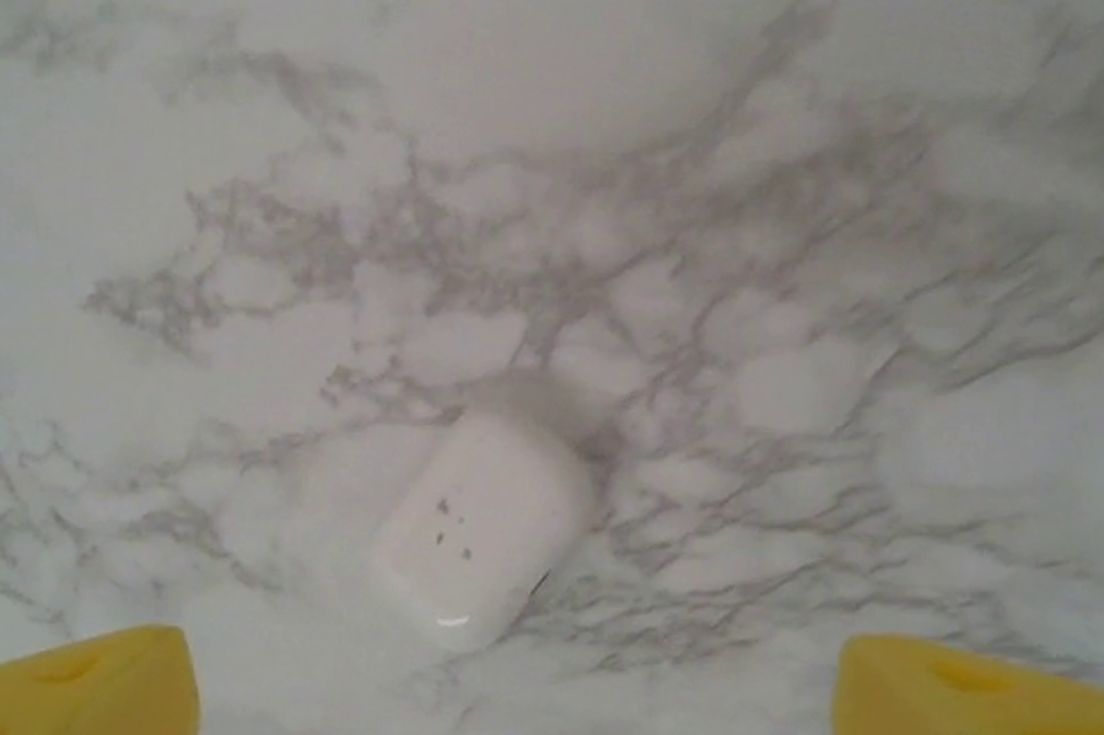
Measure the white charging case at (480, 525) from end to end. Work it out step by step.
True size ≈ 5.8 cm
Edge pixels: (407, 615), (555, 433)
Size in the image = √((555 − 407)² + (615 − 433)²) = 235 px
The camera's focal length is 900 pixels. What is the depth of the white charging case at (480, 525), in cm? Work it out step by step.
Depth = focal length × true size ÷ size in the image = 900 × 5.8 ÷ 235 = 22.2 cm
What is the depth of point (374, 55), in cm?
31.1
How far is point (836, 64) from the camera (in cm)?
24.2
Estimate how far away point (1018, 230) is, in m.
0.211
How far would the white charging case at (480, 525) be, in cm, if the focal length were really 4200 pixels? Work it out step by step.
Depth = focal length × true size ÷ size in the image = 4200 × 5.8 ÷ 235 = 103.7 cm
